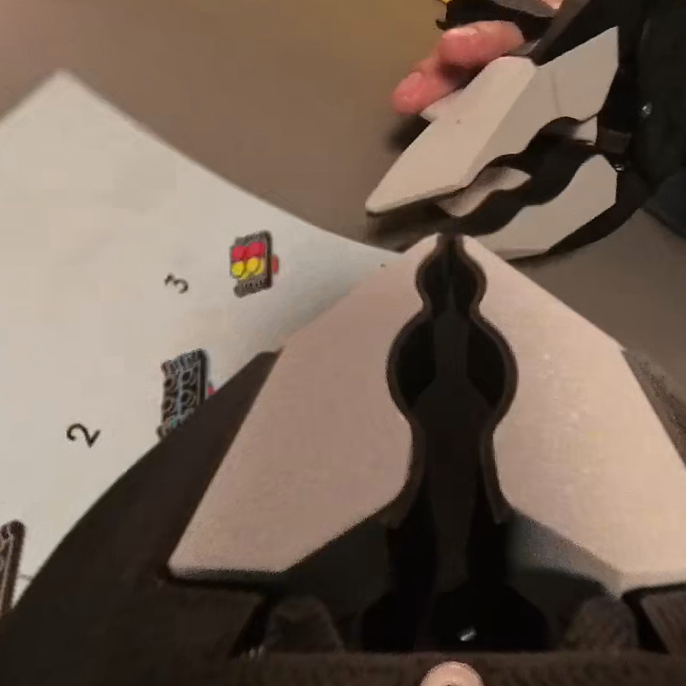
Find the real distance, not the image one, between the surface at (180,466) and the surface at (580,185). The distance is about 17.3 cm.
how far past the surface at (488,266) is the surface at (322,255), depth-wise Roughly 7.9 cm.
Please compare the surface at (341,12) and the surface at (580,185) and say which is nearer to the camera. The surface at (580,185) is the nearer one.
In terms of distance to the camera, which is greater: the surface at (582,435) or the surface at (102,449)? The surface at (102,449) is the farther one.
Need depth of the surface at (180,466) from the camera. Depth: 8.3 cm.
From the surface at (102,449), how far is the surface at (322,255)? I'd say 8.8 cm.
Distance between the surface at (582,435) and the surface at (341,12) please Straight line: 26.2 cm.
